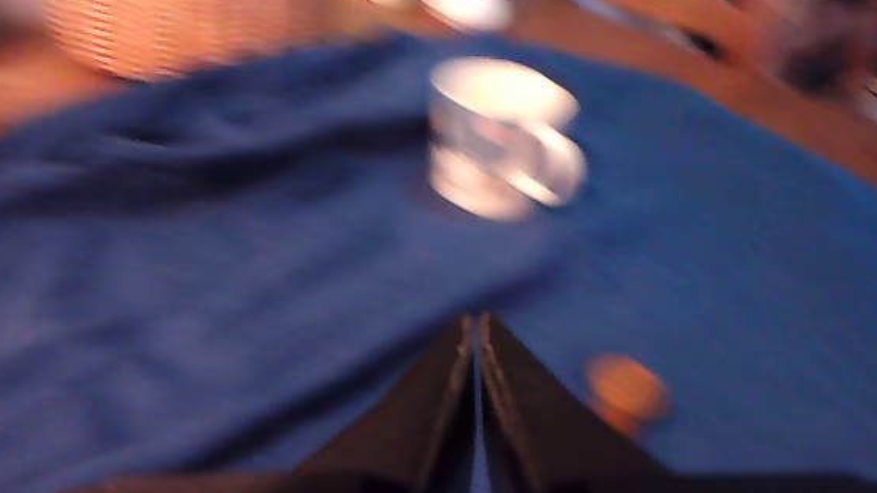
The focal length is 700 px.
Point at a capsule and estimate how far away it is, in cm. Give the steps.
Position in the image: (624, 392)
Opposite edges: (590, 366), (657, 418)
Size in pixels = sqrt((657 - 590)**2 + (418 - 366)**2) = 85 px
Physical size ~ 4.1 cm
Depth = focal length * physical size / size in pixels = 700 * 4.1 / 85 = 33.8 cm
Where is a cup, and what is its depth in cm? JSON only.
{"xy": [500, 136], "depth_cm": 44.9}
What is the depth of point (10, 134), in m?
0.425
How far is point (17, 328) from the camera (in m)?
0.338
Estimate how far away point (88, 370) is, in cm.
32.3
